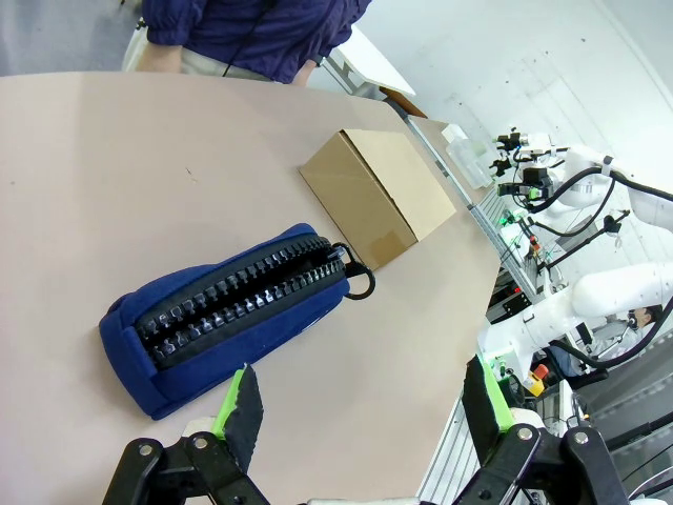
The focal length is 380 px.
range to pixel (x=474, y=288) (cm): 78.8
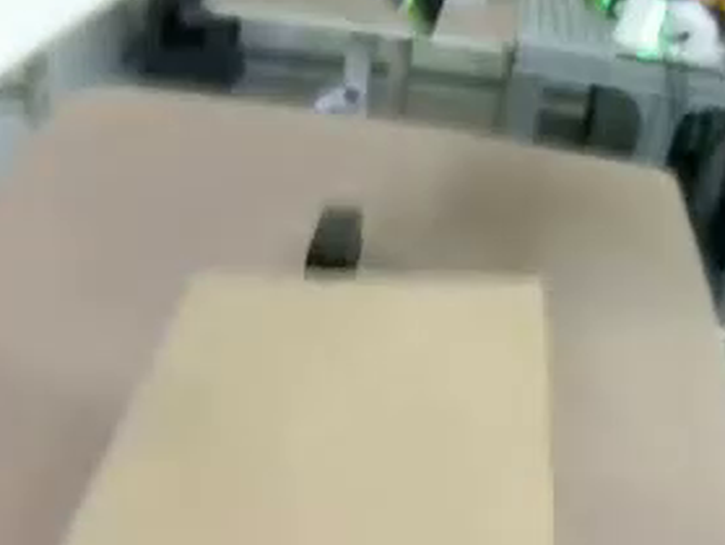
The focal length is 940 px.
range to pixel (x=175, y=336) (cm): 43.9
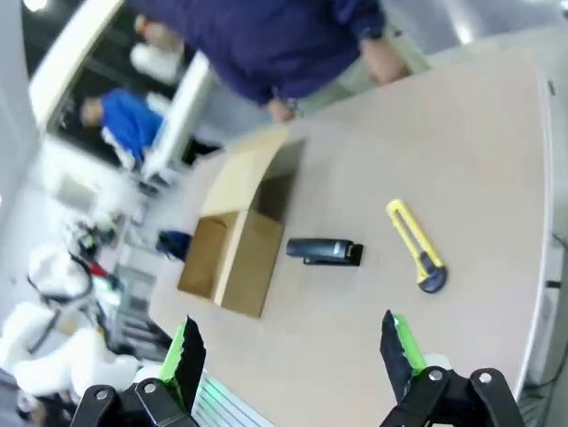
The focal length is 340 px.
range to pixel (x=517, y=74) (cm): 35.5
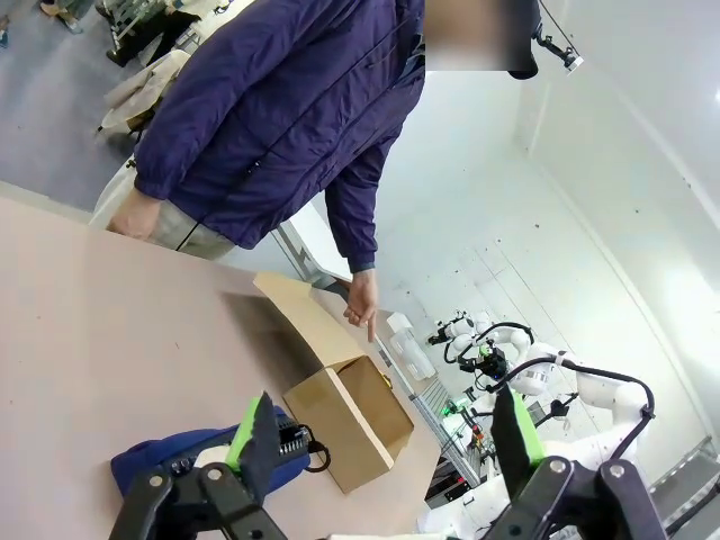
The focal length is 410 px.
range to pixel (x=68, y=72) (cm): 188.8
